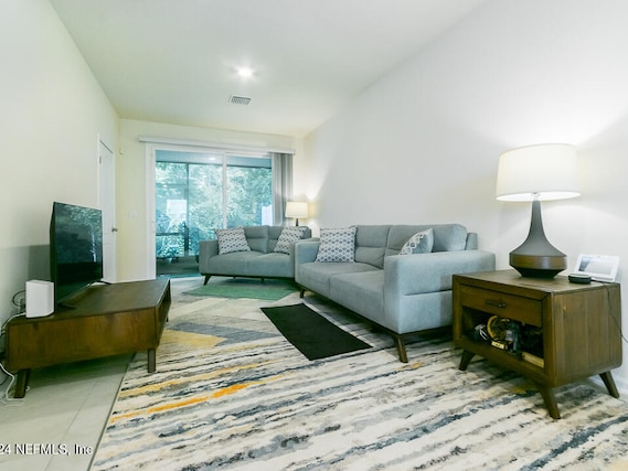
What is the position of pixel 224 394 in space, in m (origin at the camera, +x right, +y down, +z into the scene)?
(-0.45, 0.81, 1.55)

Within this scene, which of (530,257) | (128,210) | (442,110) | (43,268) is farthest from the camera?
(128,210)

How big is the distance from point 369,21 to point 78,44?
2595 mm

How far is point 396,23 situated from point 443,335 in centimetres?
253

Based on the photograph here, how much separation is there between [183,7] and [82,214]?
1.70 m

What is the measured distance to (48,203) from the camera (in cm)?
218

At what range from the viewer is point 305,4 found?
226 cm

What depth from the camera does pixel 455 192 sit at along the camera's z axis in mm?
2560

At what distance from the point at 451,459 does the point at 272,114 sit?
4.49 metres

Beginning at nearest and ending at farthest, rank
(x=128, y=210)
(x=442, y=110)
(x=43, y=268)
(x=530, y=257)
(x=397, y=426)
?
(x=397, y=426), (x=530, y=257), (x=43, y=268), (x=442, y=110), (x=128, y=210)

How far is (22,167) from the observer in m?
1.85

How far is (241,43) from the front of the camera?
2.78 meters

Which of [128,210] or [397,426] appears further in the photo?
[128,210]

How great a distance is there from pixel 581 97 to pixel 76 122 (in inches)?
152

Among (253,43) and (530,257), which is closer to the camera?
(530,257)

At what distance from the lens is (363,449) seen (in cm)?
114

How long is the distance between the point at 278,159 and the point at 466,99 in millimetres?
3712

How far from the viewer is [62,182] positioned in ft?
8.13

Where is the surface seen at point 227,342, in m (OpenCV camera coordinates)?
(-0.63, 0.78, 2.24)

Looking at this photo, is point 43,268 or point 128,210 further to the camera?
point 128,210

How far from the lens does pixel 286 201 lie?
224 inches

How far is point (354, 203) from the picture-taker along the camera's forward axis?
4130 millimetres

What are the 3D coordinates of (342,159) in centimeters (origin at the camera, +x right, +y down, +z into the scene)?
(42, -111, 441)
